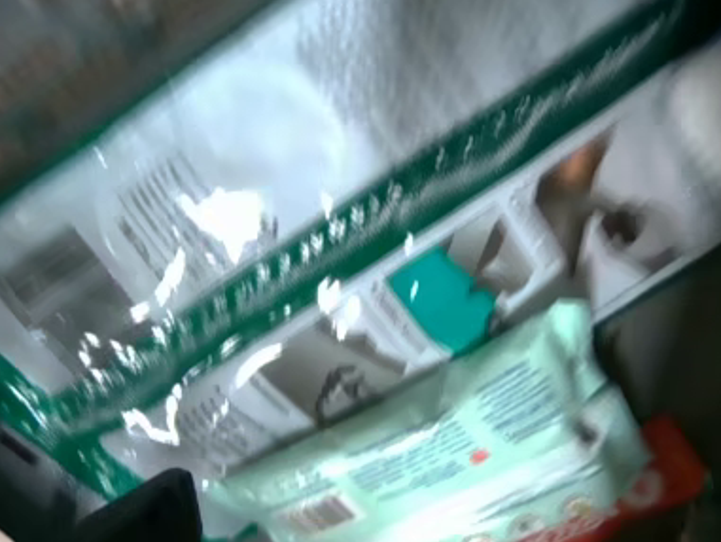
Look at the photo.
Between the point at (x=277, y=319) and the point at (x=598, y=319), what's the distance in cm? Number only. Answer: 10.1
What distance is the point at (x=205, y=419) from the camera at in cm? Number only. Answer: 20.1
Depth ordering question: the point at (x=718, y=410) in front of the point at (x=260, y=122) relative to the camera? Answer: no
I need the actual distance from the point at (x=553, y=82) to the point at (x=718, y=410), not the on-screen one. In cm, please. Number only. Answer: 13.6
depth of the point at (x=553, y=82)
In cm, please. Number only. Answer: 16.2
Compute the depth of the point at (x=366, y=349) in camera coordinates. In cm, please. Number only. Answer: 18.9
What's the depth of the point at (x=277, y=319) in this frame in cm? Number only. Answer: 18.7
